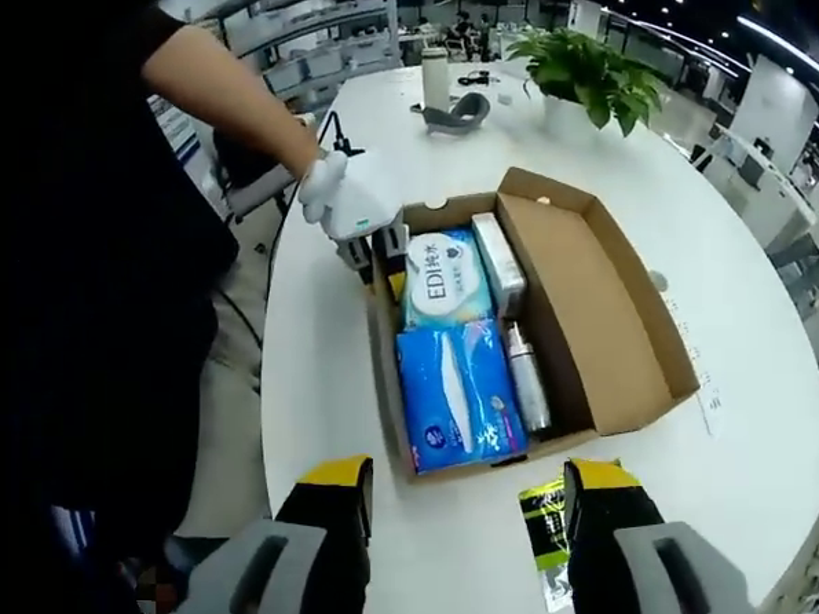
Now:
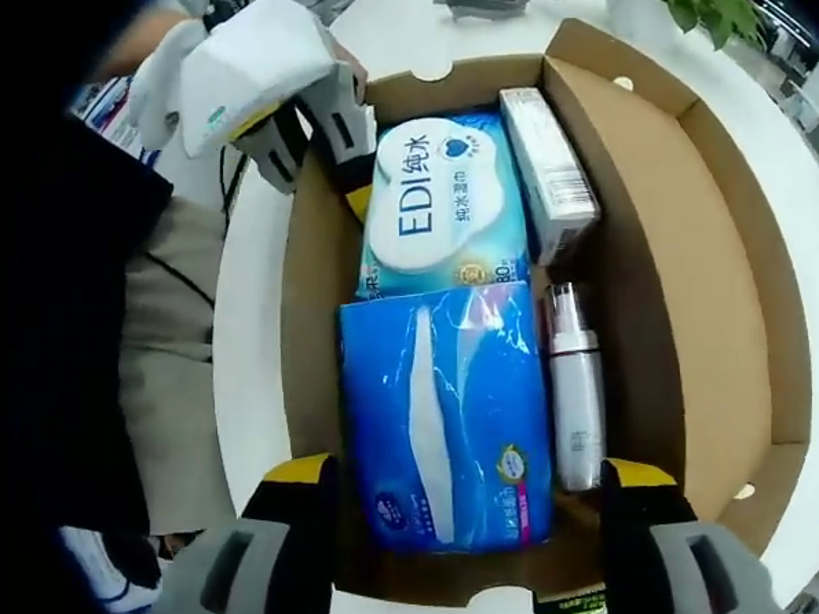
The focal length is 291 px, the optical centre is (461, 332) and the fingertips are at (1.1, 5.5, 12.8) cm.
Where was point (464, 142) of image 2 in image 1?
[456, 249]
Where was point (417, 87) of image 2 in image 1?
[427, 212]
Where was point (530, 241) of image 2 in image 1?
[492, 303]
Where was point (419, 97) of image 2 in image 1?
[428, 218]
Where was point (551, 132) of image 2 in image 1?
[500, 241]
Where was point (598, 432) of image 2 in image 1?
[540, 395]
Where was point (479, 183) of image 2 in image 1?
[466, 272]
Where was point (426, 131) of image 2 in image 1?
[434, 241]
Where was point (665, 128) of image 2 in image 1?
[571, 224]
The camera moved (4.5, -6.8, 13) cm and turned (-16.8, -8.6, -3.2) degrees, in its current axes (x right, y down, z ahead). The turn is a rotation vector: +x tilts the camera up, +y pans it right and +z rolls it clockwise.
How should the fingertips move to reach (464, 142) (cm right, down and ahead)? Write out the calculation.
Same point in image 1: (456, 249)
Lens distortion: large, but it mostly cancels out here
Corrected for the turn = (456, 249) rotated by (16.8, 8.6, 3.2) degrees = (511, 144)
Disparity in x = 511 − 464 = 47 px
Pixels from centre = 511 − 461 = 50 px
Depth = (focal length × move right − pixels from centre × move ahead) ÷ disparity = (291 × 4.5 − 50 × 13) ÷ 47 = (1309.5 − 650) ÷ 47 = 659.5 ÷ 47 = 14.0 cm
Right of the camera ≈ 0.2 cm
Down from the camera ≈ -10.8 cm
From the fingertips = (right, down, depth) − fingertips = (0.2, -10.8, 14.0) − (1.1, 5.5, 12.8) = (-0.9, -16.3, 1.2) cm
Between the fingers? no
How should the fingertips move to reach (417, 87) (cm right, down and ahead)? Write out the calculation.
Same point in image 1: (427, 212)
Lens distortion: too large to triangulate
Depth by eye ≈ 14.2 cm
Right of the camera ≈ -3.0 cm
Down from the camera ≈ -16.5 cm
From the fingertips = (right, down, depth) − fingertips = (-3.0, -16.5, 14.2) − (1.1, 5.5, 12.8) = (-4.1, -22.0, 1.4) cm
Between the fingers? no
